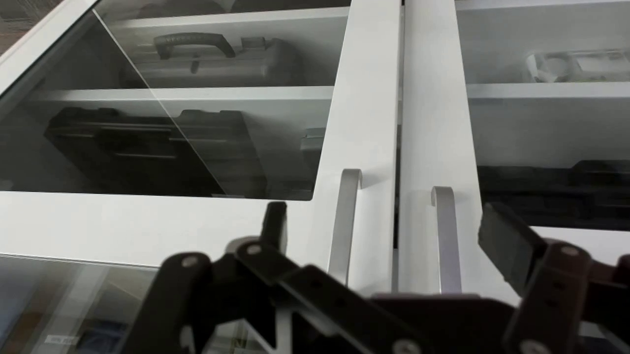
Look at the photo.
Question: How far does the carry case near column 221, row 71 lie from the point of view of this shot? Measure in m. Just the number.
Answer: 0.611

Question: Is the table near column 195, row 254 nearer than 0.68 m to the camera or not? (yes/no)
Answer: no table in view

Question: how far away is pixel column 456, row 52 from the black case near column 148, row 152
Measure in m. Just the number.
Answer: 0.441

